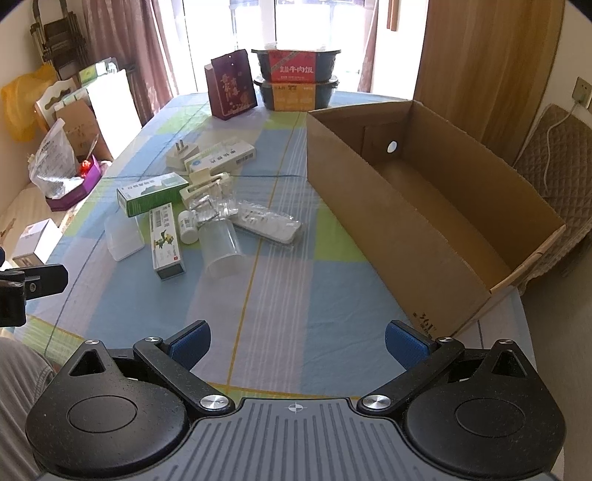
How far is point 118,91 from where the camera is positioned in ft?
3.37

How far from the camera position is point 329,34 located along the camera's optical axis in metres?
1.33

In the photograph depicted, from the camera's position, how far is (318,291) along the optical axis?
1.088ft

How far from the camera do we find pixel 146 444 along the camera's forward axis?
3.9 cm

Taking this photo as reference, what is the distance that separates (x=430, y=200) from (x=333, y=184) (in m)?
0.19

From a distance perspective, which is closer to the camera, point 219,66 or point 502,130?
point 219,66

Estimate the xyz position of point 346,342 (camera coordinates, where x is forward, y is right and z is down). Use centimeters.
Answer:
(29.2, 5.8, 9.3)

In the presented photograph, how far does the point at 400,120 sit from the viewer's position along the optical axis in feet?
1.40

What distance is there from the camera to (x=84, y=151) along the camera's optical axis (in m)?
0.99

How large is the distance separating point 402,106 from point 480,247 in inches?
10.69

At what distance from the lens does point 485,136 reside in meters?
0.74

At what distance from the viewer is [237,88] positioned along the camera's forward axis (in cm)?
57.5

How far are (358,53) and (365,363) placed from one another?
178.0 cm

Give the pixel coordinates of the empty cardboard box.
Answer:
(425, 207)

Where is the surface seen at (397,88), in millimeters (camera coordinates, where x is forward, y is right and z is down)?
(854, 389, -636)

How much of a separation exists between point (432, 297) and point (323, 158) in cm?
23.4

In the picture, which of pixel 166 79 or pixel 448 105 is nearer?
pixel 448 105

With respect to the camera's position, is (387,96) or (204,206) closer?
(204,206)
